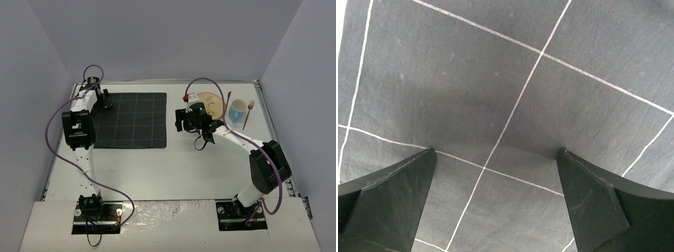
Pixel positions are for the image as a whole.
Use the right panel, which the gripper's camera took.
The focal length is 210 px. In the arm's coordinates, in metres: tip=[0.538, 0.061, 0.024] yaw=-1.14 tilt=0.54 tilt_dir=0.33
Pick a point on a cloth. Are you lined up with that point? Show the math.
Cloth: pixel (511, 78)
Going straight down, the gripper lands at: (496, 152)
Gap right in the image ≈ 0.010 m
Gap up in the image ≈ 0.053 m
Image right, in the arm's axes = (cos(yaw), sin(yaw)) = (cos(-1.14), sin(-1.14)) = (0.418, -0.909)
Image up, in the arm's axes = (-sin(yaw), cos(yaw)) = (0.909, 0.418)
Move = gap right × image right + gap up × image up = 0.010 × (0.418, -0.909) + 0.053 × (0.909, 0.418) = (0.052, 0.013) m
New position = tip + move = (0.538, 0.061) + (0.052, 0.013) = (0.590, 0.074) m
Distance to move = √(0.052² + 0.013²) = 0.054 m
Lined up (within 0.02 m)? 0.054 ≥ 0.02, so no
